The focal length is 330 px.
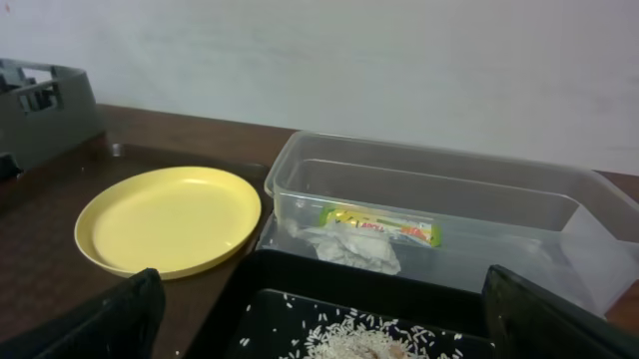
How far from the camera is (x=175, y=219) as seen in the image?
1.195ft

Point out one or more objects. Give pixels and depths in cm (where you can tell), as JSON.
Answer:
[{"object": "black tray", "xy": [270, 289], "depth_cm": 29.4}, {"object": "clear tub", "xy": [449, 188]}]

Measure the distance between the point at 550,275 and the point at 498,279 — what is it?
13.09 inches

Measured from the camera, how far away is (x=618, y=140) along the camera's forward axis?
1.751 feet

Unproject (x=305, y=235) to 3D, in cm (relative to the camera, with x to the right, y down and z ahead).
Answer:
(-1.0, 5.2, 29.2)

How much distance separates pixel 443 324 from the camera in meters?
0.272

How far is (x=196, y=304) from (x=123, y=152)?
31.5 cm

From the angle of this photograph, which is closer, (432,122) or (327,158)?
(327,158)

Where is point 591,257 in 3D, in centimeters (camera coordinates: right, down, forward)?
(26.5, 7.7, 30.9)

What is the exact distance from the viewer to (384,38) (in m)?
0.519

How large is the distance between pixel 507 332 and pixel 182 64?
2.123ft

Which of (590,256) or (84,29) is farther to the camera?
(84,29)

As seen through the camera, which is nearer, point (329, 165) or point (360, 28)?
point (329, 165)

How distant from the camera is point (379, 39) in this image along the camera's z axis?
52.1 centimetres

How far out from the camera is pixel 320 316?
276 mm

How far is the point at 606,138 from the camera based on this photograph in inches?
21.10

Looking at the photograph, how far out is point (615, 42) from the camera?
468 mm

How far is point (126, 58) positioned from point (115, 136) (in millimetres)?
172
